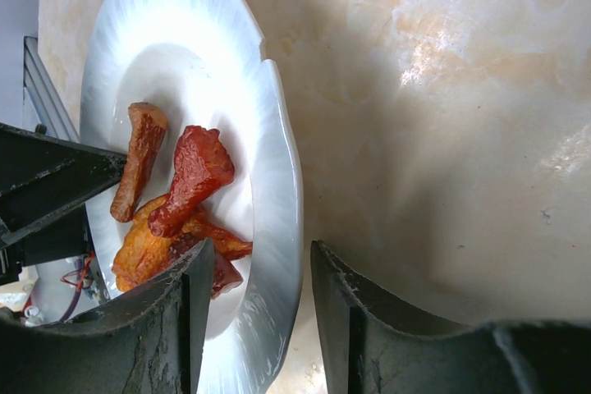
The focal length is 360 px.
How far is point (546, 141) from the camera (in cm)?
9.1
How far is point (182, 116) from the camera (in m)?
0.19
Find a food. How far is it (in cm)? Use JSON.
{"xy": [147, 116], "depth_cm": 18.8}
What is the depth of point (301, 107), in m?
0.15
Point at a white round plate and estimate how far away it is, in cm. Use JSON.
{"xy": [176, 57], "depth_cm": 16.7}
